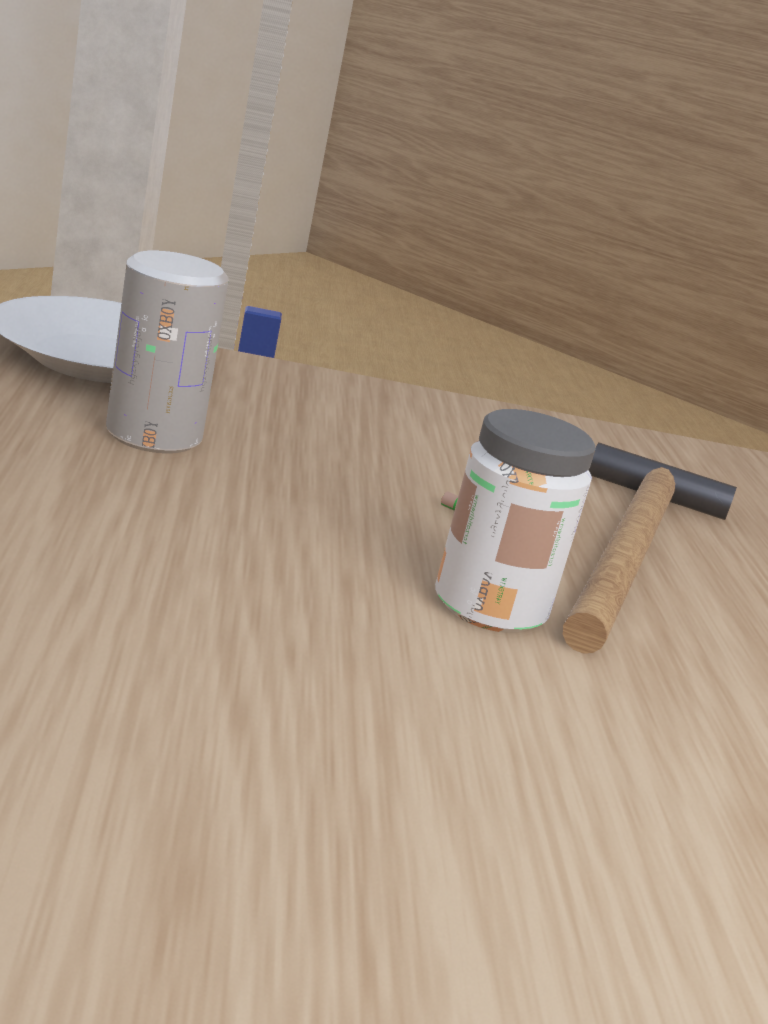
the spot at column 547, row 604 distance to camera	68 cm.
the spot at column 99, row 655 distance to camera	57 cm.
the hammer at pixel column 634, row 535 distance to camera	78 cm.
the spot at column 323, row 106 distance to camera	429 cm.
